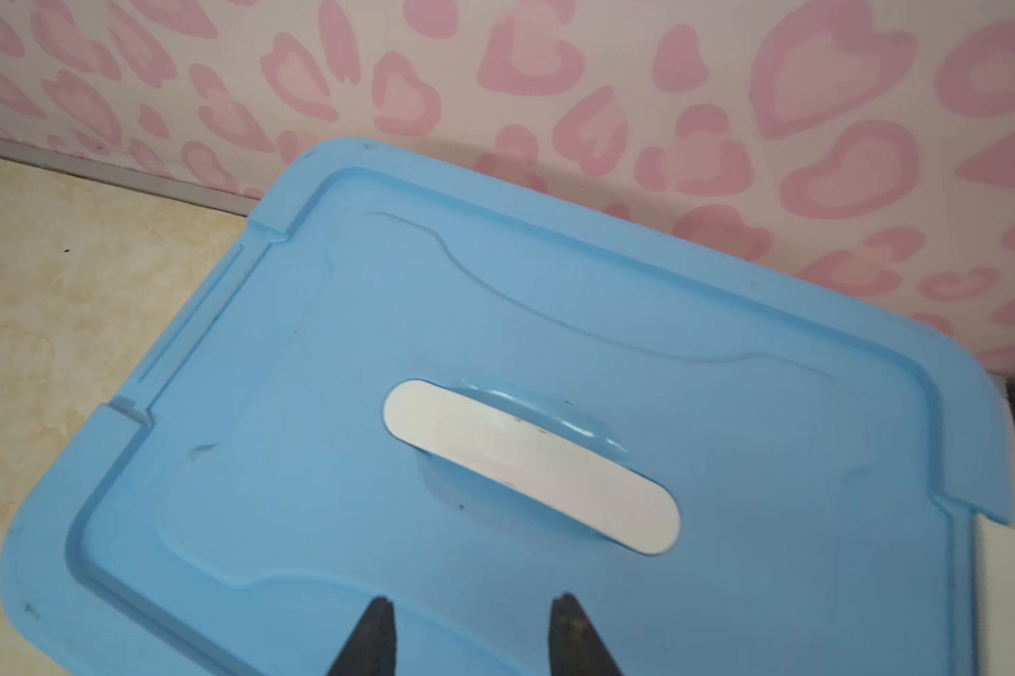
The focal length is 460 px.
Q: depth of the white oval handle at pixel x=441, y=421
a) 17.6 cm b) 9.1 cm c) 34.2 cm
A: a
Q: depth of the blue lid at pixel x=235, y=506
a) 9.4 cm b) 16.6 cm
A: b
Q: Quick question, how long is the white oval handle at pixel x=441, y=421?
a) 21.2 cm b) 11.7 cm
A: b
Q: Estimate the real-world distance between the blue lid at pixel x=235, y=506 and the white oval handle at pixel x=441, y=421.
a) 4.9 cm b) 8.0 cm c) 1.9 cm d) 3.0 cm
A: b
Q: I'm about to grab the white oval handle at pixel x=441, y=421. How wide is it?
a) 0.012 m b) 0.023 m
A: b
